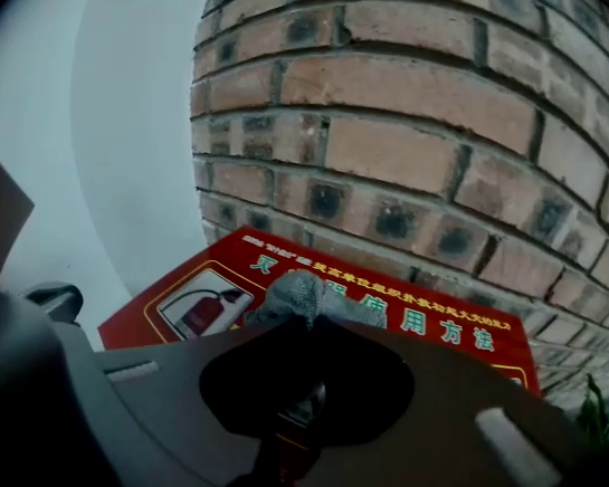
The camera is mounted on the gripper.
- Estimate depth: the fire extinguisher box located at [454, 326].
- 107 mm
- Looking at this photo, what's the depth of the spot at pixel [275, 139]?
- 161 mm
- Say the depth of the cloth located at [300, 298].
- 108 mm
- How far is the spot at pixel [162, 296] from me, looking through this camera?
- 121 mm
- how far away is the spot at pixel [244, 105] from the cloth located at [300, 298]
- 214 mm
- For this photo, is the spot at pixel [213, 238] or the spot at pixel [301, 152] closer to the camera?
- the spot at pixel [301, 152]
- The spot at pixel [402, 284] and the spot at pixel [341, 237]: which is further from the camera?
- the spot at pixel [341, 237]
